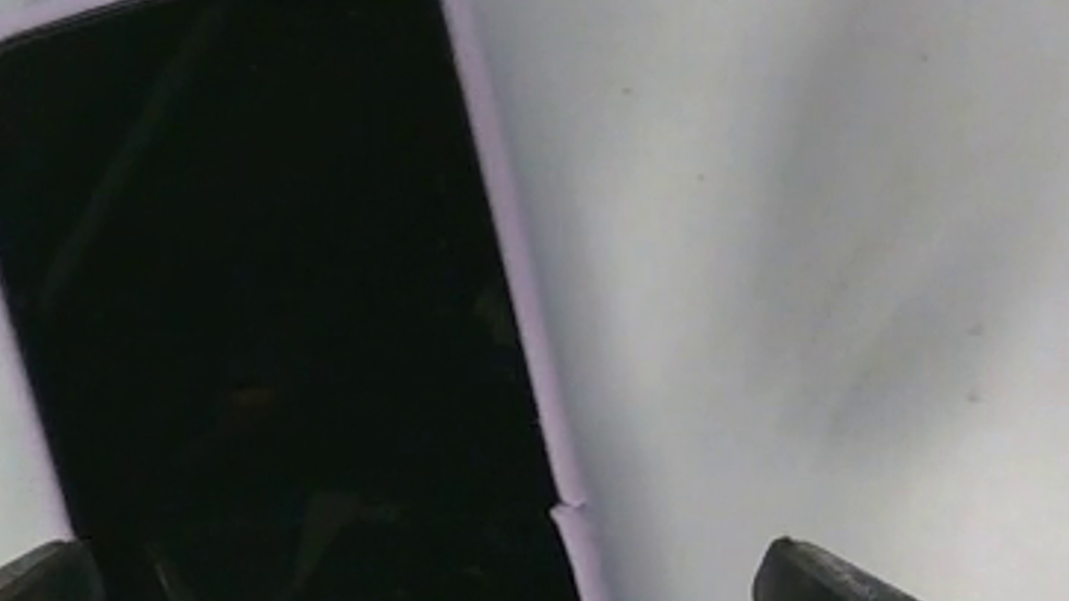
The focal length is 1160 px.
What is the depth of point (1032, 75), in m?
0.163
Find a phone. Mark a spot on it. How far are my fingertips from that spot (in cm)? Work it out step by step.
Where the fingertips would meet: at (423, 556), depth ≈ 14.9 cm
Phone: at (234, 163), depth ≈ 16.4 cm
Ahead = object depth - fingertip depth = 16.4 - 14.9 = 1.5 cm
Right of the fingertips ≈ -2.7 cm
Down from the fingertips ≈ -5.4 cm
Total distance = √(ahead² + right² + down²) = √(1.5² + (-2.7)² + (-5.4)²) = 6.2 cm
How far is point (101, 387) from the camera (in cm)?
17.2
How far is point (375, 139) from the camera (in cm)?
16.2
